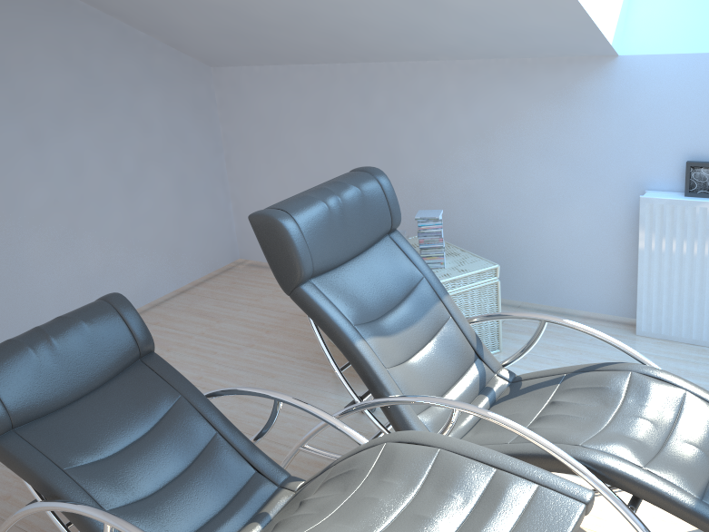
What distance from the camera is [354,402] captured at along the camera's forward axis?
3039mm

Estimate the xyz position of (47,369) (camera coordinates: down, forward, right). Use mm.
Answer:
(360, 2794, -1072)

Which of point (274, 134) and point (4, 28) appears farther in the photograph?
point (274, 134)

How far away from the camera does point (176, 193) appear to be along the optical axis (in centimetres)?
563

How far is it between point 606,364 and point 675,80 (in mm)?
1731

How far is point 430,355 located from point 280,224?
0.83 meters

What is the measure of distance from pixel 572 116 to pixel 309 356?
6.49 ft

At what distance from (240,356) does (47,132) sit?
1.75 metres

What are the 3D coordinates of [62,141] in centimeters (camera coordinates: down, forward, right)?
(-75, 481, -176)

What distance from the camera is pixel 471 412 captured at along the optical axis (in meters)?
2.64

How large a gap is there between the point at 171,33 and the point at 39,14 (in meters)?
0.83

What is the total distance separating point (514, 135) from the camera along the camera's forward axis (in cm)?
463

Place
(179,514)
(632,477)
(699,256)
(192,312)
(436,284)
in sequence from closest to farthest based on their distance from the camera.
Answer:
(632,477)
(179,514)
(436,284)
(699,256)
(192,312)

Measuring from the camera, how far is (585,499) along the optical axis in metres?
2.11

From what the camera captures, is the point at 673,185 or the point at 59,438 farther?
the point at 673,185

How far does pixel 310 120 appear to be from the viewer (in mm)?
5416

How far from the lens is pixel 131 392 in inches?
116

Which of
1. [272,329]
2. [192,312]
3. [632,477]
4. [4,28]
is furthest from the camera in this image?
[192,312]

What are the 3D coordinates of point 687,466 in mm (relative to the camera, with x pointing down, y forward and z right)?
(636, 2577, 1057)

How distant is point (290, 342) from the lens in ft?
15.8

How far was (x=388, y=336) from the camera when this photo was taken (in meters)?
3.11

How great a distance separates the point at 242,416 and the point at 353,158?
202 centimetres
